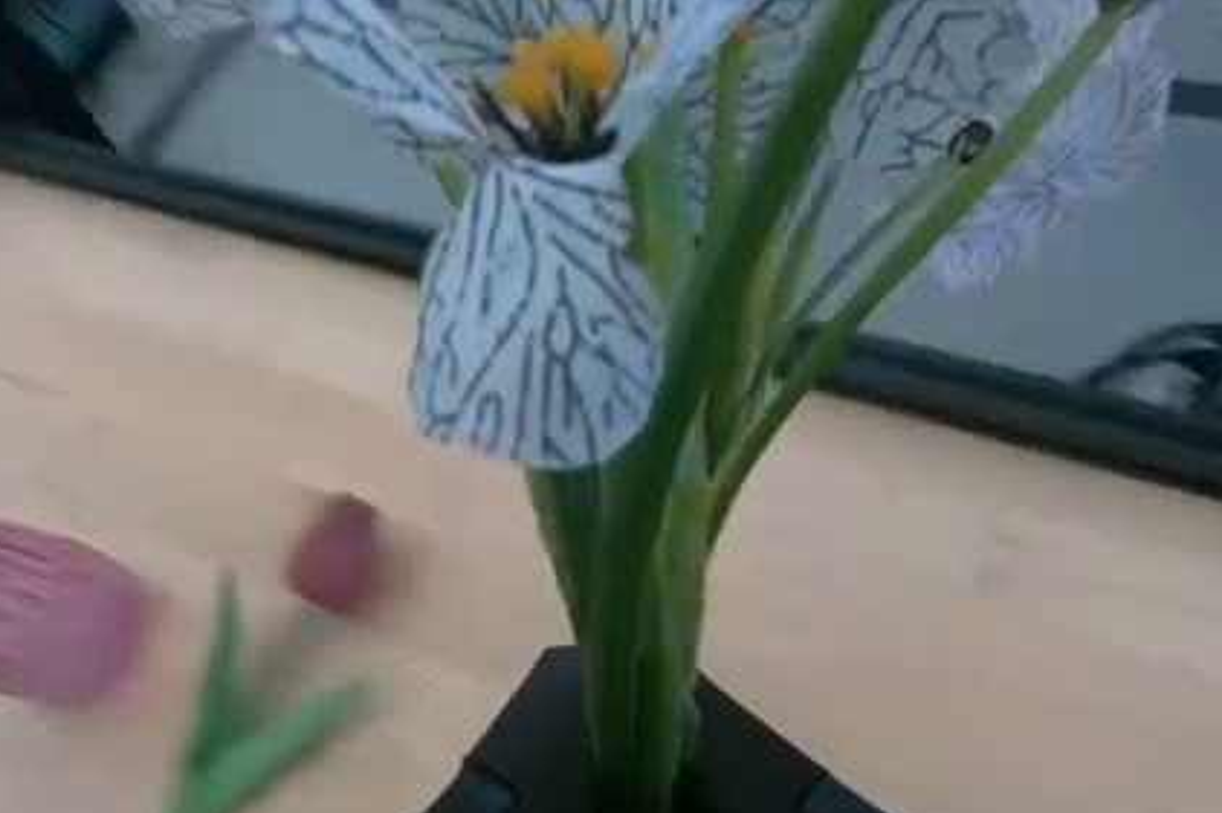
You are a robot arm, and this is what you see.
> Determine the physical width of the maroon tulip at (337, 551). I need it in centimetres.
3
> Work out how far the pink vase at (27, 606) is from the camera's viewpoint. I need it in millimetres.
350
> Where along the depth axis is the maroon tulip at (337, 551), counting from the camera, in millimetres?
352
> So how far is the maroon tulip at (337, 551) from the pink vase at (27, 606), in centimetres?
12
